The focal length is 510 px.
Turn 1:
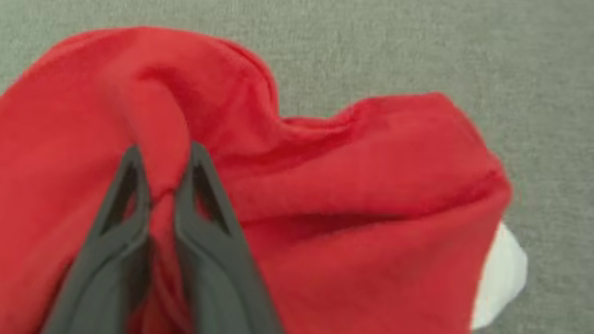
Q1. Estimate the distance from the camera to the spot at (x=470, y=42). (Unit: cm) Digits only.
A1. 24.3

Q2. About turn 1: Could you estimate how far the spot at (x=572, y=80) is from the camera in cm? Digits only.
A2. 23.4

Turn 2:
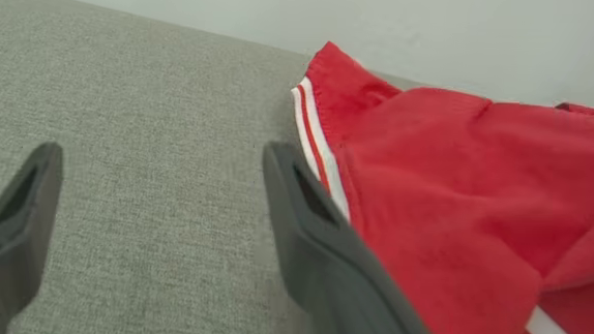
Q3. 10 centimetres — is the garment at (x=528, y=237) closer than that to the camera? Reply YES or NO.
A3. NO

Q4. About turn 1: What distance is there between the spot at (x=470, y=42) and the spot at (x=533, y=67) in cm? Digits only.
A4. 2.6

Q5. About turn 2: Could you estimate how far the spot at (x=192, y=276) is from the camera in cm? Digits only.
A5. 20.5

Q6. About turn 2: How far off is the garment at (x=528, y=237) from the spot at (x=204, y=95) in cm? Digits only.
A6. 18.1

